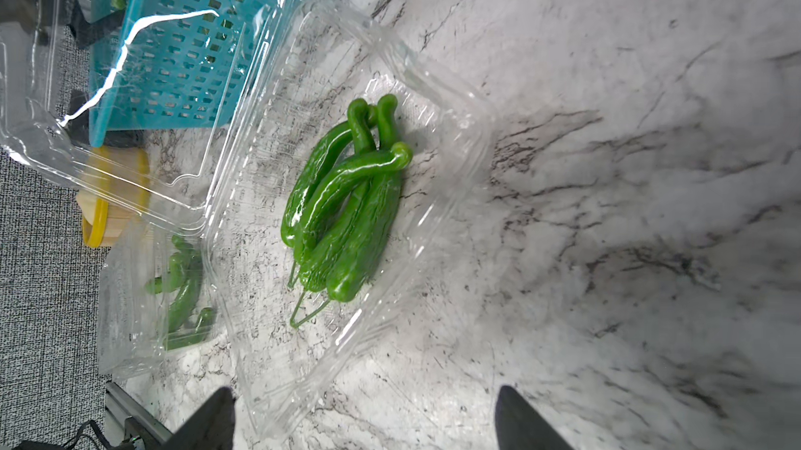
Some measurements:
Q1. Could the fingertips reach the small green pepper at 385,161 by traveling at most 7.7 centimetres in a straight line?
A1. nope

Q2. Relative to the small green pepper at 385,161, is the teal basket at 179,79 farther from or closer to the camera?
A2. farther

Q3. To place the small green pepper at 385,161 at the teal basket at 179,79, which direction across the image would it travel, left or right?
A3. left

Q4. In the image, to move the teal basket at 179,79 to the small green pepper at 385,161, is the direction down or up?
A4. down

